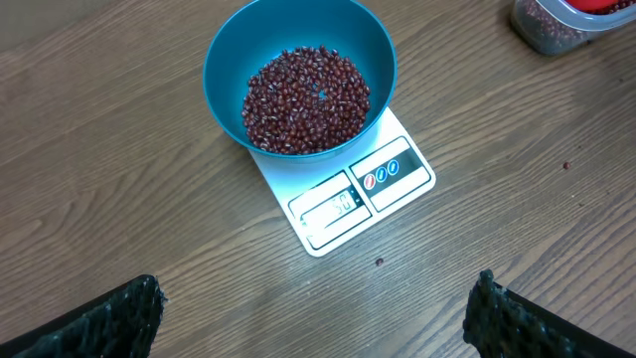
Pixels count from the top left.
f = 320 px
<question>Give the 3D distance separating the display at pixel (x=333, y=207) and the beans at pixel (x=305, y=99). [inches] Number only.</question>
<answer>4.4</answer>
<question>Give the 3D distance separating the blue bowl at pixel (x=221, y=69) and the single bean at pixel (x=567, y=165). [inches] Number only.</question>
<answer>14.5</answer>
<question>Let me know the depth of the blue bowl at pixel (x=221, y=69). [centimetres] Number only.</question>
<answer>29.8</answer>
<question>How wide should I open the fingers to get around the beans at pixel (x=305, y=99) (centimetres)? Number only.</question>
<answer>12.9</answer>
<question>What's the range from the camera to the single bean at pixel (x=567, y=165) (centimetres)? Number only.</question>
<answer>34.1</answer>
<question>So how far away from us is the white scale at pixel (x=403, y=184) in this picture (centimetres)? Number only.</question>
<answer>32.9</answer>
